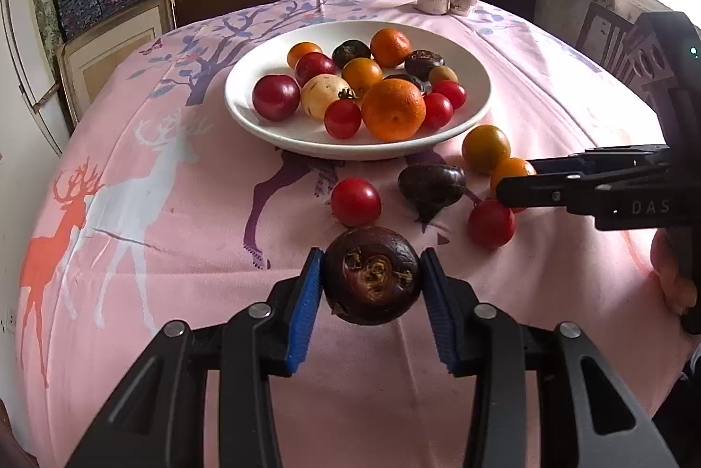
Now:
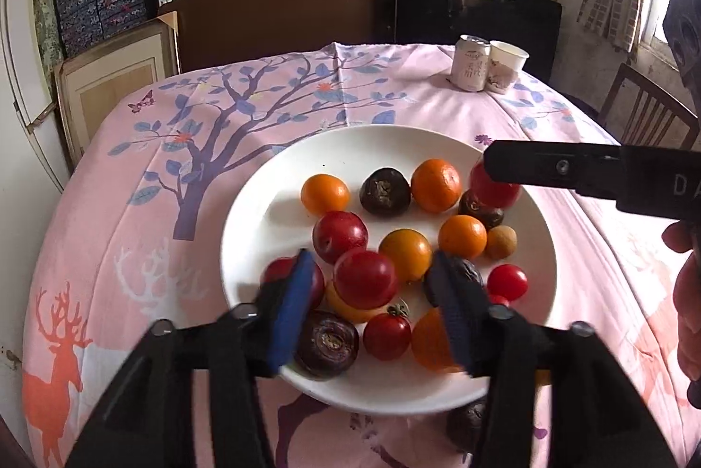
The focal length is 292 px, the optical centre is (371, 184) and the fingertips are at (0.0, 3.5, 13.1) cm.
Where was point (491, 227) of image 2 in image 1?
[434, 66]
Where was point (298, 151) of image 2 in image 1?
[284, 38]
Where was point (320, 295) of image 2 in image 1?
[296, 100]
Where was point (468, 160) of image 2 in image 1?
[419, 37]
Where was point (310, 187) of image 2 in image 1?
[291, 52]
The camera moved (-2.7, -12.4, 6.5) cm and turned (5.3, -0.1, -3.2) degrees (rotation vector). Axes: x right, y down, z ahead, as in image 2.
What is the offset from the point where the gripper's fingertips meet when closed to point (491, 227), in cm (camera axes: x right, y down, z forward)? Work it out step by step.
Same point in image 1: (434, 66)
Lens distortion: too large to triangulate
Depth ~ 22.6 cm
Right of the camera ~ 10.0 cm
Down from the camera ~ 3.5 cm
Offset = (right, down, depth) - fingertips = (10.0, 3.5, 22.6) - (0.0, 3.5, 13.1) = (10.0, 0.0, 9.5) cm
Would closing now pinch that exact spot? no
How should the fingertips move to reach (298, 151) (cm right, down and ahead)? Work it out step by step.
Same point in image 1: (284, 38)
Lens distortion: too large to triangulate
Depth ~ 26.6 cm
Right of the camera ~ -6.9 cm
Down from the camera ~ -3.1 cm
Offset = (right, down, depth) - fingertips = (-6.9, -3.1, 26.6) - (0.0, 3.5, 13.1) = (-6.9, -6.6, 13.5) cm
Would closing now pinch that exact spot? no
